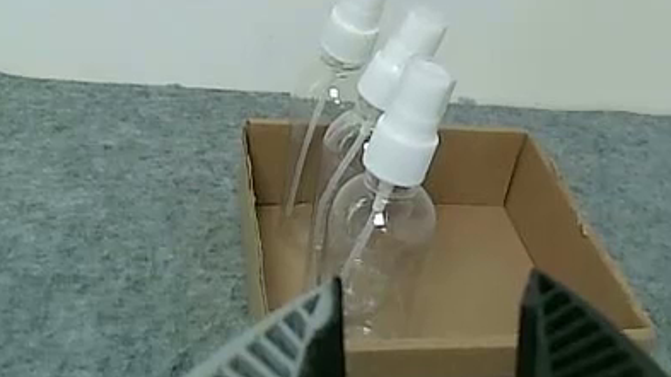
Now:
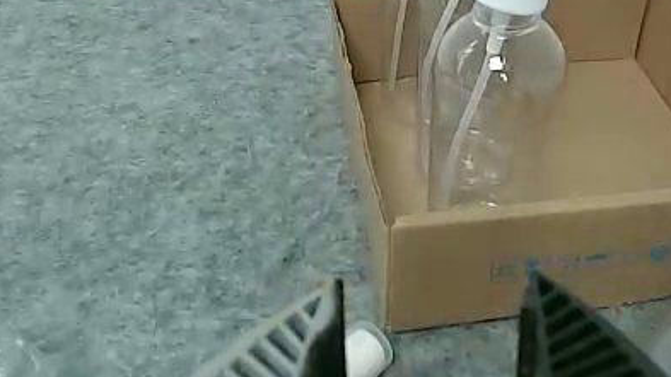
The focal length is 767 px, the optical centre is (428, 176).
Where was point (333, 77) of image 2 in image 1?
[236, 196]
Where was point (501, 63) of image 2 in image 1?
[383, 220]
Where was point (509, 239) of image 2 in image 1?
[377, 368]
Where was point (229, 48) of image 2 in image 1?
[140, 158]
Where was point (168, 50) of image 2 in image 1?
[81, 154]
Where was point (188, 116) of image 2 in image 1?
[95, 221]
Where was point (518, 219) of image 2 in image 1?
[386, 352]
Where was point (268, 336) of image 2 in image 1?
on the gripper
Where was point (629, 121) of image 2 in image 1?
[493, 262]
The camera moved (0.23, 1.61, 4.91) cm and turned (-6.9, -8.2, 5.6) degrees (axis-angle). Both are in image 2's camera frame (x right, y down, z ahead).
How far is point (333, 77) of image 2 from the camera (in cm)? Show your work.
Same point in image 1: (236, 196)
Lens distortion: small
With the camera's turn undone = (236, 196) rotated by (6.9, 8.2, -5.6) degrees = (347, 117)
Parallax in y = 117 - 77 = 40 px
Pixels from centre = 117 - 176 = -59 px
Depth = (focal length * move down - pixels from centre * move ahead) / parallax = (767 * 1.61 - (-59) * 4.91) / 40 = (1234.87 - (-289.69)) / 40 = 1524.56 / 40 = 38.1 cm
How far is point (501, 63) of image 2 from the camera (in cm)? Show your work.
Same point in image 1: (383, 220)
Lens distortion: small
With the camera's turn undone = (383, 220) rotated by (6.9, 8.2, -5.6) degrees = (493, 126)
Parallax in y = 126 - 63 = 63 px
Pixels from centre = 126 - 176 = -50 px
Depth = (focal length * move down - pixels from centre * move ahead) / parallax = (767 * 1.61 - (-50) * 4.91) / 63 = (1234.87 - (-245.5)) / 63 = 1480.37 / 63 = 23.5 cm
